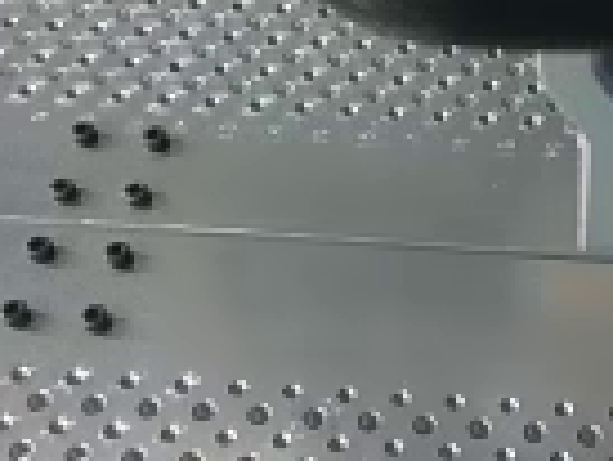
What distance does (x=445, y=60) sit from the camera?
1.989 feet

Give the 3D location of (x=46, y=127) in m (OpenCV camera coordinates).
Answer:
(-0.108, -0.044, 0.604)

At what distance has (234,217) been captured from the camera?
1.849 feet

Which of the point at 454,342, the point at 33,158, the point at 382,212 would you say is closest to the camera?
the point at 454,342

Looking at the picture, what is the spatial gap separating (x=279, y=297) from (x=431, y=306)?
0.193 ft

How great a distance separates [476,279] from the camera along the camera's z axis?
0.531m

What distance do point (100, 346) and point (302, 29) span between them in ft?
0.591

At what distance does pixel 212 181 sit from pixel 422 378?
130mm

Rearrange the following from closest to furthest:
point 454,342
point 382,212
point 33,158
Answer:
point 454,342 → point 382,212 → point 33,158

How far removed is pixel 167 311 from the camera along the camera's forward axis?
21.21 inches

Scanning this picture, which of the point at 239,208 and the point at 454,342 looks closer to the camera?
the point at 454,342

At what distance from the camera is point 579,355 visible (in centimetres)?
50.4

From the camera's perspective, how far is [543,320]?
516 millimetres

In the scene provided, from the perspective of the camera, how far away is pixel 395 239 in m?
0.547

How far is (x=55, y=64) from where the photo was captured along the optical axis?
62.6 cm

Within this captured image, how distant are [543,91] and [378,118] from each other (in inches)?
2.89

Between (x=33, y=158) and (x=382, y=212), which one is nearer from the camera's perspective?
(x=382, y=212)

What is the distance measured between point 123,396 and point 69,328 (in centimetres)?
3.8

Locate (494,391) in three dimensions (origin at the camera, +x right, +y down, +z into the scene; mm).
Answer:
(69, 60, 500)

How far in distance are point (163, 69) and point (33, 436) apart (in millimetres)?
182

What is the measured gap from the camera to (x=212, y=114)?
0.599 meters

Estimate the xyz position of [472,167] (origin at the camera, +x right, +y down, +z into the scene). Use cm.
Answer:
(6.8, -2.6, 56.5)
